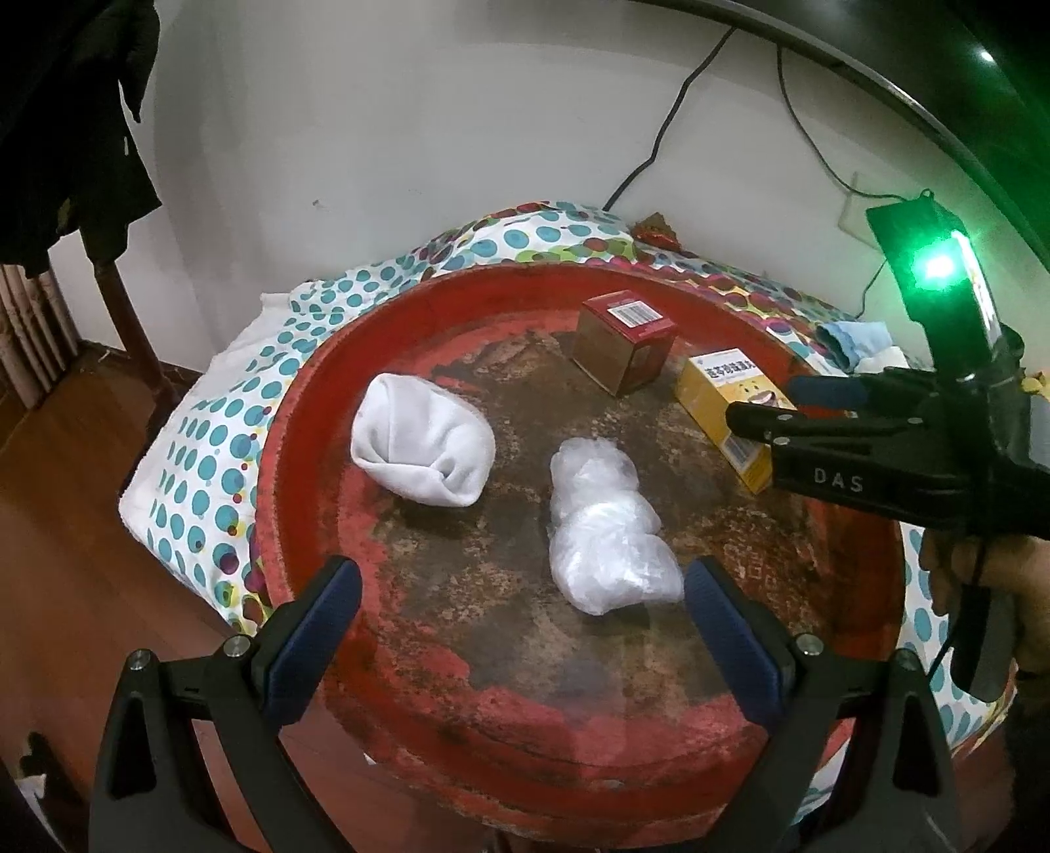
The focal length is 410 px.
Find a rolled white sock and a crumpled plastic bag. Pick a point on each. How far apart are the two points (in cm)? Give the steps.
Rolled white sock: at (424, 447), depth ~ 15.2 cm
Crumpled plastic bag: at (608, 532), depth ~ 13.7 cm
Difference across the image ~ 7.4 cm
Depth difference = 15.2 - 13.7 = 1.5 cm
Distance = sqrt(difference across the image**2 + depth difference**2) = sqrt(7.4**2 + 1.5**2) = 7.6 cm
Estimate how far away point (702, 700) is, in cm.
12.9
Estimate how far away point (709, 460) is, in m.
0.21
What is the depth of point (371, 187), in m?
0.47
